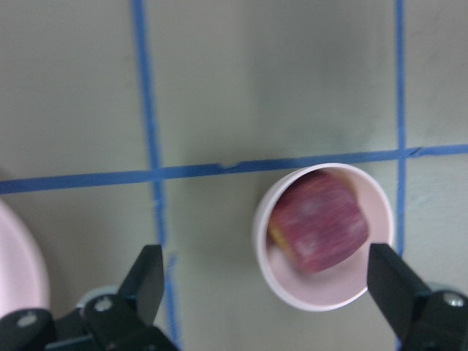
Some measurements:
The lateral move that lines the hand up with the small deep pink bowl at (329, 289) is 2.4 in right.
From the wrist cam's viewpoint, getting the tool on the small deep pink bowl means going down.
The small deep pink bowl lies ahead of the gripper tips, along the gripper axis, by 4.6 in.
